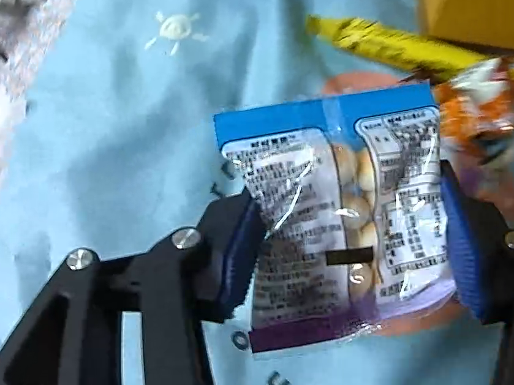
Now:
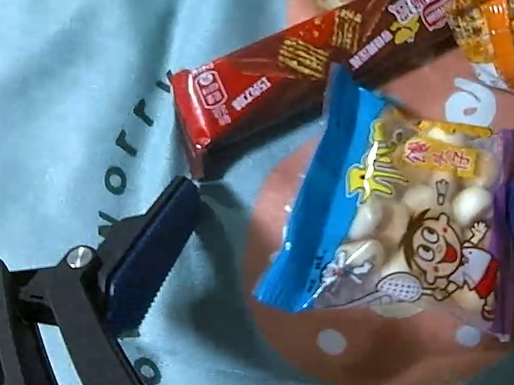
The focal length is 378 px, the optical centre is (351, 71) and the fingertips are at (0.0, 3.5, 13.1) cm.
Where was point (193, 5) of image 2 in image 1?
[253, 97]
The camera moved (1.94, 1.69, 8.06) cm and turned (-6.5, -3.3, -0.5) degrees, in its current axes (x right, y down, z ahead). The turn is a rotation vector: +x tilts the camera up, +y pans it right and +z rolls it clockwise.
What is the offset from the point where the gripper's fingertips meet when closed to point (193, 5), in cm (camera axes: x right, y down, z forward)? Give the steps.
In image 1: (253, 97)
Lens distortion: too large to triangulate
Depth by eye ≈ 14.3 cm
Right of the camera ≈ -6.5 cm
Down from the camera ≈ -2.7 cm
Offset = (right, down, depth) − fingertips = (-6.5, -2.7, 14.3) − (0.0, 3.5, 13.1) = (-6.5, -6.2, 1.2) cm
Would closing now pinch that exact spot? no
